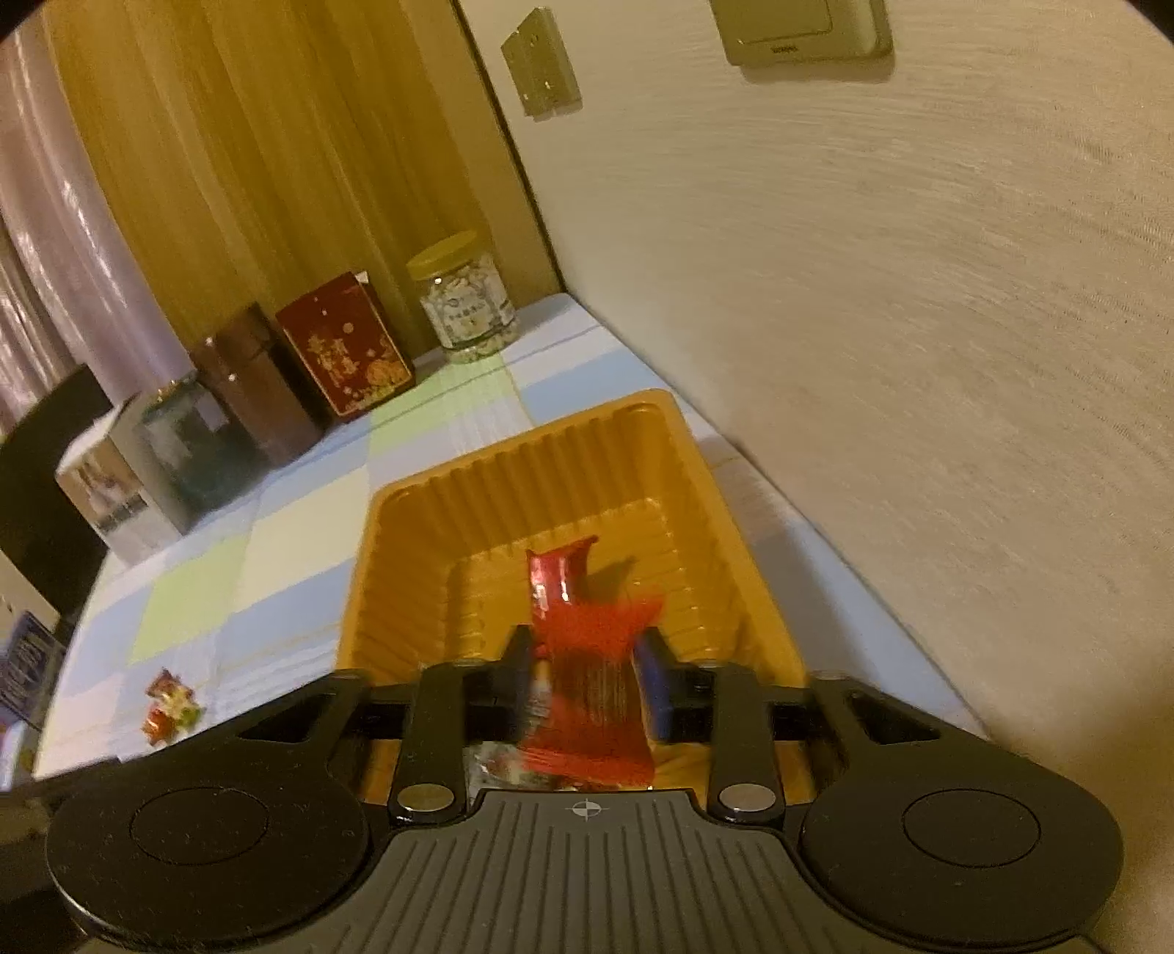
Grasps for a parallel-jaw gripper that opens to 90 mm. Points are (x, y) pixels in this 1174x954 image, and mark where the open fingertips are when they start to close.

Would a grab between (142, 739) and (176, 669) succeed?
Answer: Yes

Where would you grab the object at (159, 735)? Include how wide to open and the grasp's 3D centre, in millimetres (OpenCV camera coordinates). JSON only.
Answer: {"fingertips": [[143, 742], [188, 680]], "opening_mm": 83, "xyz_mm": [-384, 186, 371]}

